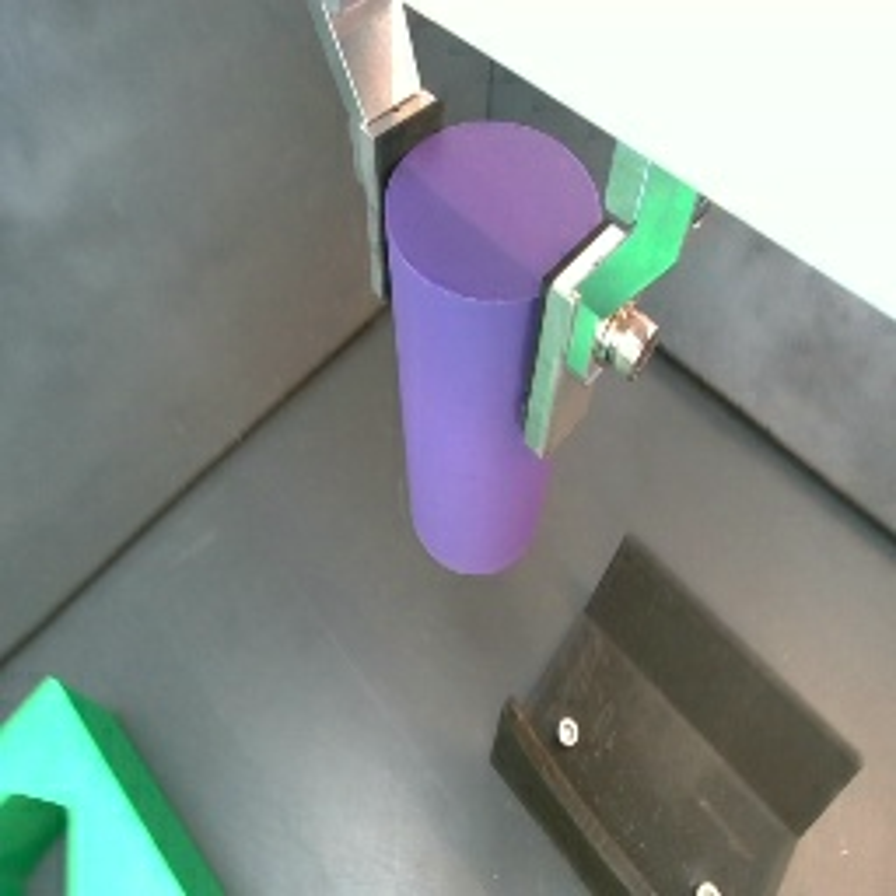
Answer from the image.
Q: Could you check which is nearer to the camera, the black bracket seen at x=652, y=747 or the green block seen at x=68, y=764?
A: green block
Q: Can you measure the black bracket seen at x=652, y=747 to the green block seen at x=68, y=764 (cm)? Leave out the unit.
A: 26.0
